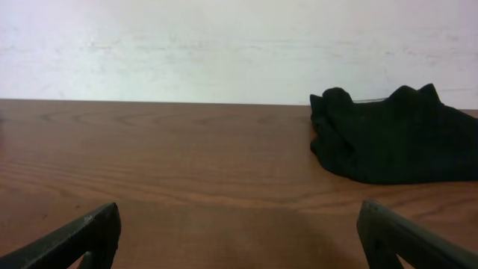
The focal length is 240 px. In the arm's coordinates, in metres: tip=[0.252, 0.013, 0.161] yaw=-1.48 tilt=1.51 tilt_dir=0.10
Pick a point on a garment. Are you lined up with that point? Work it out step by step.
Garment: pixel (400, 140)
Where the gripper would land, going straight down: below the image
Offset right in the image ≈ 0.253 m
Offset up in the image ≈ 0.267 m
Image right, in the arm's axes = (cos(yaw), sin(yaw)) = (cos(-1.48), sin(-1.48)) = (0.091, -0.996)
Image up, in the arm's axes = (-sin(yaw), cos(yaw)) = (0.996, 0.091)
Move = offset right * image right + offset up * image up = 0.253 * (0.091, -0.996) + 0.267 * (0.996, 0.091) = (0.289, -0.228) m
Goal = tip + move = (0.252, 0.013) + (0.289, -0.228) = (0.541, -0.215) m
Length of the move = sqrt(0.289^2 + (-0.228)^2) = 0.368 m
Lined up (within 0.02 m)? 0.368 >= 0.02, so no
